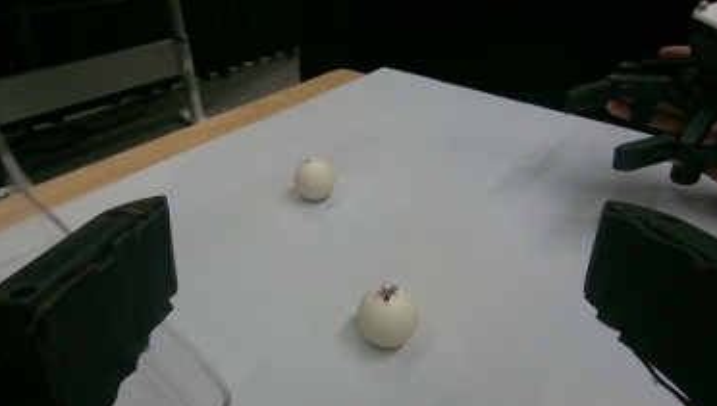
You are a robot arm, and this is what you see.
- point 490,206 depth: 41 centimeters
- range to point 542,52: 81 centimeters
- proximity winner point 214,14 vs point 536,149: point 536,149
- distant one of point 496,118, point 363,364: point 496,118
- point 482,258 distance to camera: 35 centimeters
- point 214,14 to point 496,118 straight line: 214 centimeters
